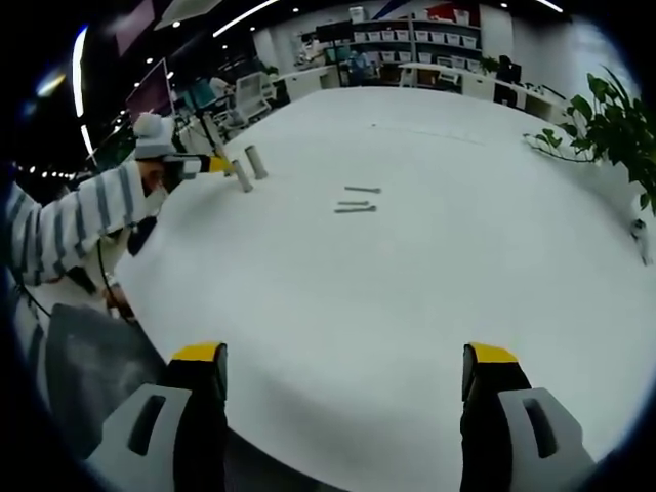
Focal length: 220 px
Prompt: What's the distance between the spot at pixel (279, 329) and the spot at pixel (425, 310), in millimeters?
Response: Approximately 136 mm

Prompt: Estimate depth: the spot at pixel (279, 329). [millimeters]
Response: Approximately 191 mm

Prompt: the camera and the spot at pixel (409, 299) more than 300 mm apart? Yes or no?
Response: No

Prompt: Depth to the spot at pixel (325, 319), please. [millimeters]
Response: Approximately 190 mm

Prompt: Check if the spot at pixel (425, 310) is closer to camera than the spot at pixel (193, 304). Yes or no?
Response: Yes

